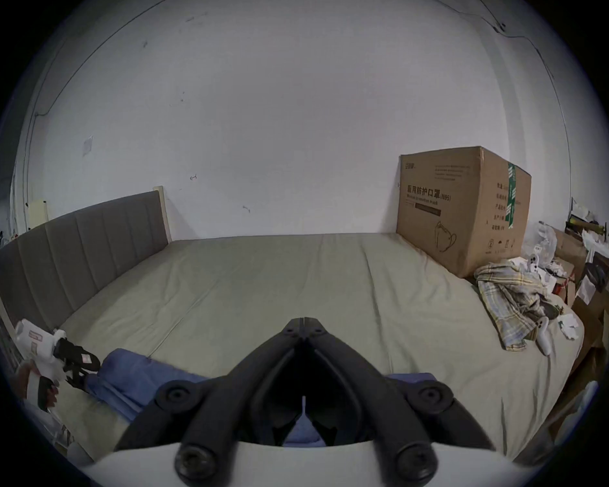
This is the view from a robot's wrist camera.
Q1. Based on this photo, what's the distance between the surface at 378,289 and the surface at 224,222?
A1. Straight line: 919 millimeters.

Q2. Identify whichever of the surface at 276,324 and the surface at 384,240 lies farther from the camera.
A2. I think the surface at 384,240.

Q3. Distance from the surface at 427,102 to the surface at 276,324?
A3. They're about 1451 millimeters apart.

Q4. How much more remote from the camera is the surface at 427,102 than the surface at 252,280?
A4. by 200 millimeters

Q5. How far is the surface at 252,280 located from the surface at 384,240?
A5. Straight line: 704 millimeters.

